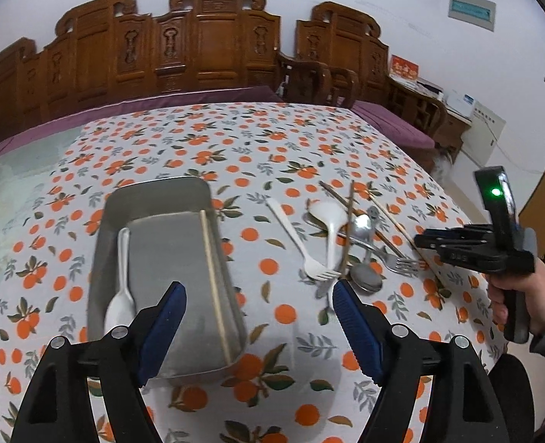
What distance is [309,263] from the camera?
26.1 centimetres

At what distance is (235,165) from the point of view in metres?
0.383

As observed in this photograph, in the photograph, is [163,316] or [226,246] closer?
[163,316]

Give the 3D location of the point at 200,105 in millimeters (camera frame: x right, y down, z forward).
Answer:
(-199, -330, 589)

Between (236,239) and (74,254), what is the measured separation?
0.700 feet

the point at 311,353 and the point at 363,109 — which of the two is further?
the point at 363,109

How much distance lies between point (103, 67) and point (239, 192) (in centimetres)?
124.4

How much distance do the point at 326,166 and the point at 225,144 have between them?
19.6cm

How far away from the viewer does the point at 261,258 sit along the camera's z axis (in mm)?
260

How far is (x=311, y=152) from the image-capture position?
1.481ft

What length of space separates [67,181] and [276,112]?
53.4 cm

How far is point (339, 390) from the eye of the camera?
0.166 m

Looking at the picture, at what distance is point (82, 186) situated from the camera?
0.992 feet

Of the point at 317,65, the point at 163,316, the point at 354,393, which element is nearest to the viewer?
the point at 163,316

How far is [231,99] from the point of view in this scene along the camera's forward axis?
981 mm

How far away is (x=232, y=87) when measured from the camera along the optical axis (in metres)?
1.126

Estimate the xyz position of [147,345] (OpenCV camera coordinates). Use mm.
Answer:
(-43, 44, 66)
